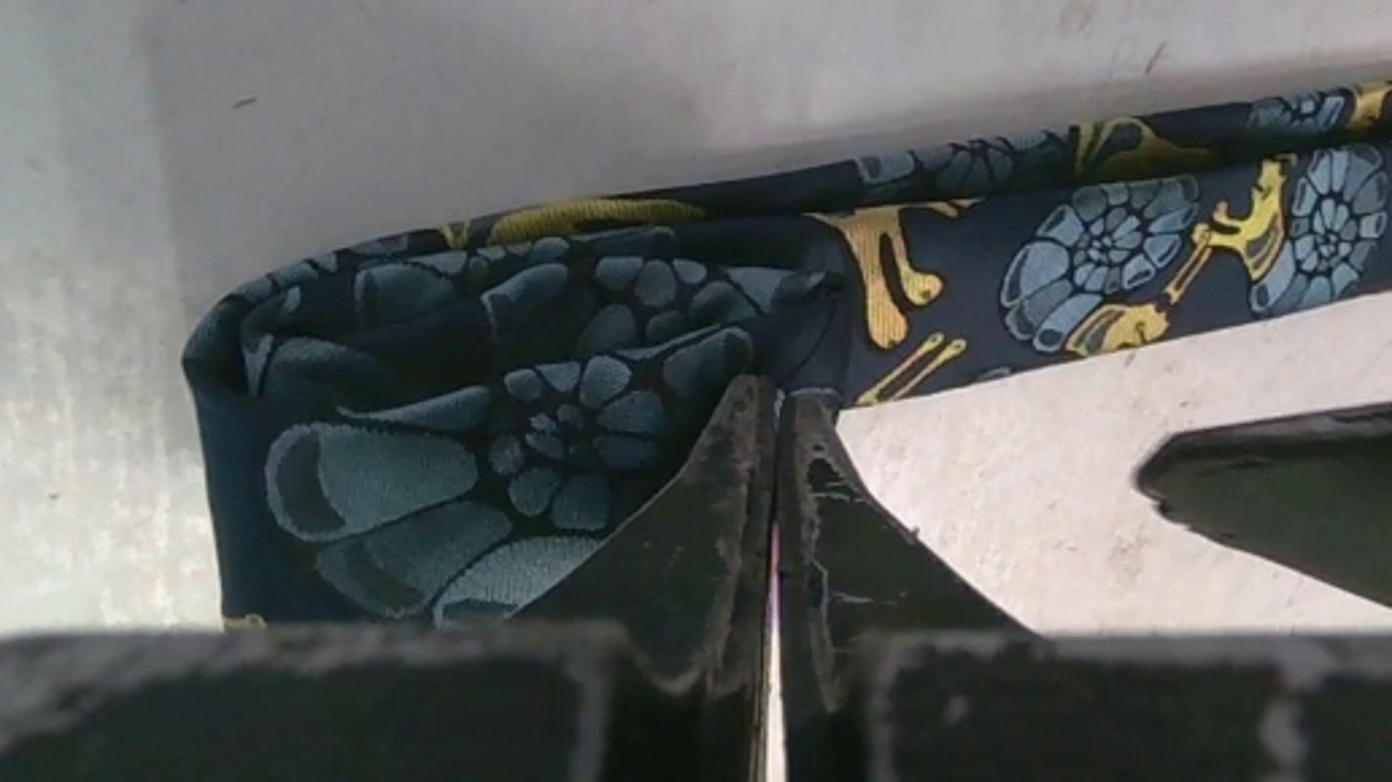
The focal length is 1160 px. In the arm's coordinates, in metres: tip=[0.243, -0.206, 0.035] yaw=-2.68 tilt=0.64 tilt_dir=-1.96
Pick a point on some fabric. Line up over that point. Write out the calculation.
Fabric: at (454, 381)
Spot straight below the gripper: (677, 322)
Offset right in the image ≈ -0.037 m
Offset up in the image ≈ 0.014 m (measured parallel to the ground, though from here the point appears below the landing spot)
Image right, in the arm's axes = (cos(yaw), sin(yaw)) = (cos(-2.68), sin(-2.68)) = (-0.895, -0.445)
Image up, in the arm's axes = (-sin(yaw), cos(yaw)) = (0.445, -0.895)
Move = offset right × image right + offset up × image up = -0.037 × (-0.895, -0.445) + 0.014 × (0.445, -0.895) = (0.039, 0.004) m
New position = tip + move = (0.243, -0.206) + (0.039, 0.004) = (0.282, -0.202) m
Length of the move = √(0.039² + 0.004²) = 0.039 m
Lined up before moving (within 0.02 m)? 0.039 ≥ 0.02, so no
